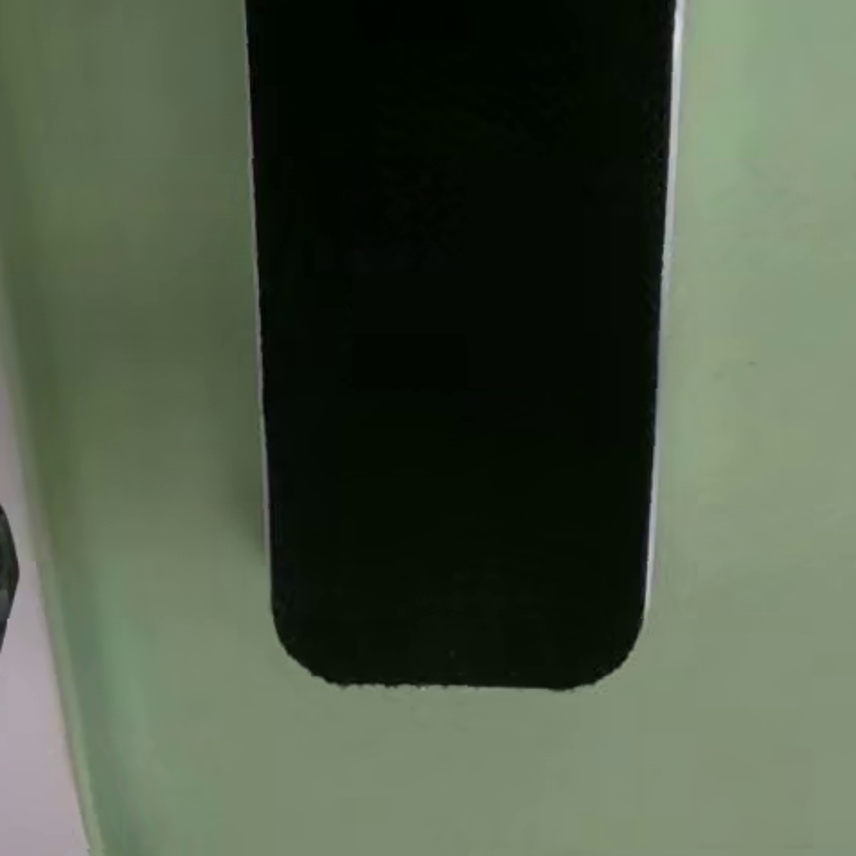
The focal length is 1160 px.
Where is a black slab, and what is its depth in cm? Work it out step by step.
Position in the image: (457, 317)
Endpoints: (259, 309), (659, 309)
Apparent size = 659 - 259 = 400 px
Physical size ~ 5.5 cm
Depth = focal length * physical size / apparent size = 1160 * 5.5 / 400 = 15.9 cm
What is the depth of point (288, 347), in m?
0.16
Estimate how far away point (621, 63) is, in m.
0.15
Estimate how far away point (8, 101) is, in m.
0.19
